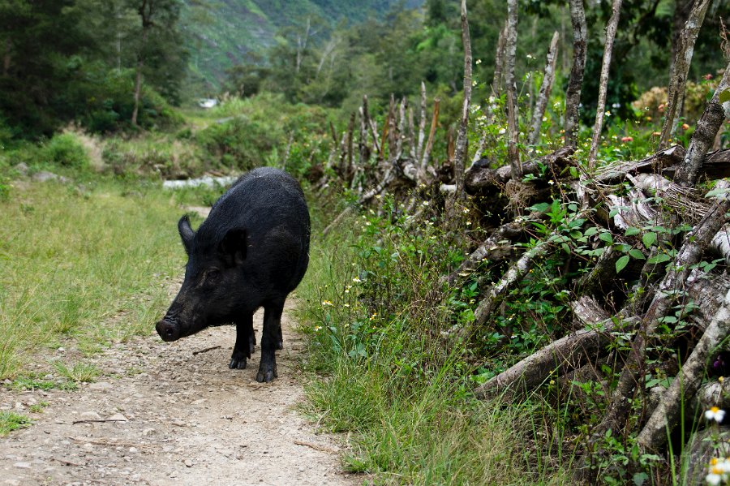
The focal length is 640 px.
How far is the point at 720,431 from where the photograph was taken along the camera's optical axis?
2768mm

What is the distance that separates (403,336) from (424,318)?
0.60ft

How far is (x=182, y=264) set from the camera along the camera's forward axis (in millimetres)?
8117

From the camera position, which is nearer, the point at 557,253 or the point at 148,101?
the point at 557,253

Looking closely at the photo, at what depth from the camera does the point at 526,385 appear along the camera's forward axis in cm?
382

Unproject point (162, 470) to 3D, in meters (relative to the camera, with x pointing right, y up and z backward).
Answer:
(-1.06, -1.19, -3.37)

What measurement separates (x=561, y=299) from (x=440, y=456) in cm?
122

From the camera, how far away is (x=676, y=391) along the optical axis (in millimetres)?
2850

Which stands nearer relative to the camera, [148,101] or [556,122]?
[556,122]

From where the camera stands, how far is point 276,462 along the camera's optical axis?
349cm

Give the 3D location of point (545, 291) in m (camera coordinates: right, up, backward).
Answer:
(1.13, -0.30, -4.02)

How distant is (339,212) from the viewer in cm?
934

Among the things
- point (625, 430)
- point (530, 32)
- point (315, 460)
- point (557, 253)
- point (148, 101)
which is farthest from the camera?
point (530, 32)

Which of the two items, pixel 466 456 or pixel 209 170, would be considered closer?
pixel 466 456

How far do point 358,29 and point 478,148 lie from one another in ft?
166

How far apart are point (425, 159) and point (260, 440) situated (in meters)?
5.04

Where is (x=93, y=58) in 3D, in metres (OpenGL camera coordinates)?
(-8.41, 5.73, -19.97)

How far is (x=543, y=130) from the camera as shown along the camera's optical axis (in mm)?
6590

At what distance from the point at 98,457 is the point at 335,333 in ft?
6.13

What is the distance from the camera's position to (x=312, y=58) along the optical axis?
41969 millimetres

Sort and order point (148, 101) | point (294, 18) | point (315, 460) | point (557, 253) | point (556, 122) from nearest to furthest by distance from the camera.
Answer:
point (315, 460) → point (557, 253) → point (556, 122) → point (148, 101) → point (294, 18)

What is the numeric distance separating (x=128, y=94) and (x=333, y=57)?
67.7 ft

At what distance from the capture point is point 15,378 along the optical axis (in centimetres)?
420
